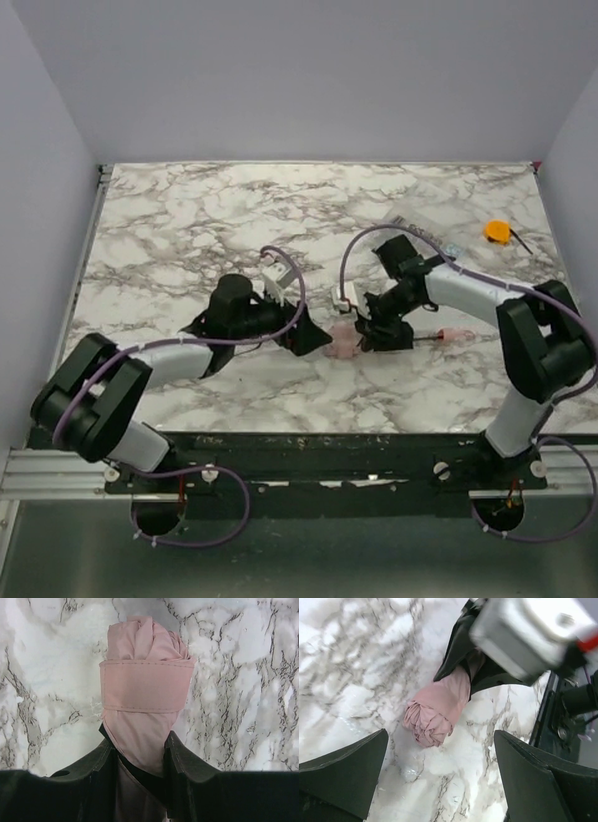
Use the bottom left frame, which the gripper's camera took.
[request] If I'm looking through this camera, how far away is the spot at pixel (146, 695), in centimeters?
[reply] 10.9 centimeters.
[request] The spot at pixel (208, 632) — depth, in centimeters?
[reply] I'd say 15.1 centimeters.
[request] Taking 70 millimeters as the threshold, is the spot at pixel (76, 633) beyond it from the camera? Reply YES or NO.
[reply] YES.
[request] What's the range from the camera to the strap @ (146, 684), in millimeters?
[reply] Roughly 108 millimeters.
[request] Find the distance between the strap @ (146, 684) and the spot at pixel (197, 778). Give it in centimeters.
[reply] 6.2 centimeters or so.
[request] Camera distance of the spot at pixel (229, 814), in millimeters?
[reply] 34 millimeters or so.
